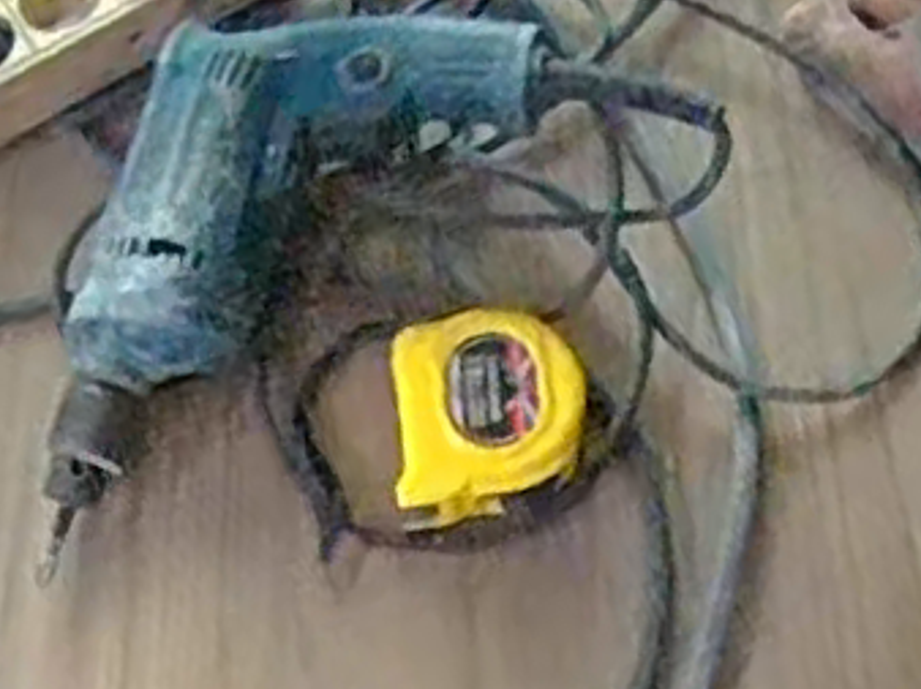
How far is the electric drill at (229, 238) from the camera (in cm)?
67.5
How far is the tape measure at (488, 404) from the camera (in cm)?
65.7
